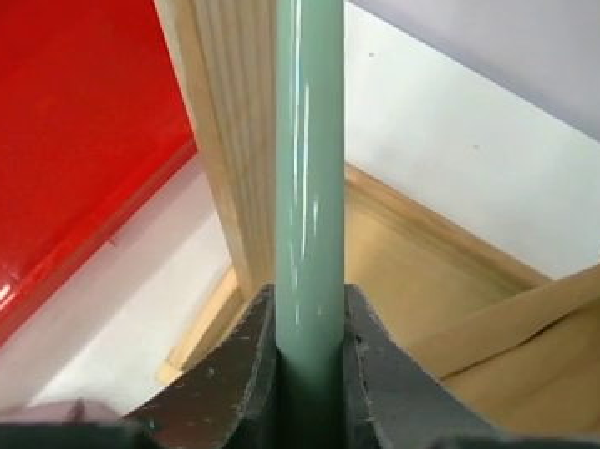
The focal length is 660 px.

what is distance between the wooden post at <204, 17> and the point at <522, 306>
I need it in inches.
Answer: about 7.9 inches
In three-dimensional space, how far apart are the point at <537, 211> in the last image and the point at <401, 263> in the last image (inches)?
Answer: about 5.7 inches
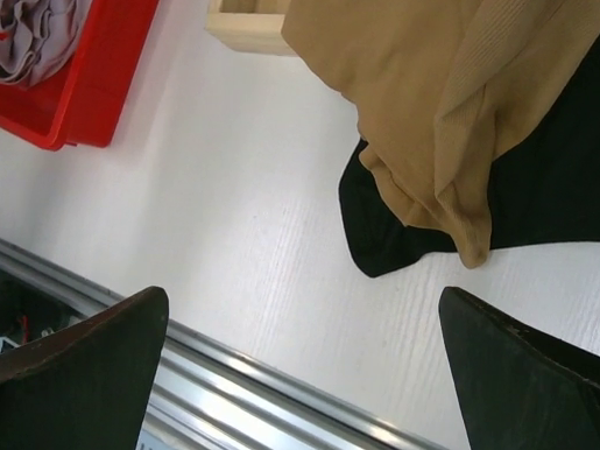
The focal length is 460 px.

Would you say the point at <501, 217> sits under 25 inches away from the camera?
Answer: yep
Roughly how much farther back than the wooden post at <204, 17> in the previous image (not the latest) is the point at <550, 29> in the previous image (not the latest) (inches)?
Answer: about 14.7 inches
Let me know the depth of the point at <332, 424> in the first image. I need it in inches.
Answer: about 4.1 inches
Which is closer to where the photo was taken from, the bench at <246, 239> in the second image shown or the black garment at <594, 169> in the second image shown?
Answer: the black garment
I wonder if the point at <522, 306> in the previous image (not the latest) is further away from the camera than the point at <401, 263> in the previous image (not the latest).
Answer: nope
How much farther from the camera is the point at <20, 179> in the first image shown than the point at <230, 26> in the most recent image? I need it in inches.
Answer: 8.5 inches
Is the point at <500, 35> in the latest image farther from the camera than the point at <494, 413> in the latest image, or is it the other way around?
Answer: the point at <500, 35> in the latest image
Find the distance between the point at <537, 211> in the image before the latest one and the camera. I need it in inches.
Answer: about 24.2 inches
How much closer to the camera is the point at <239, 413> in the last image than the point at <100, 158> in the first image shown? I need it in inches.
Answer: 8.0 inches
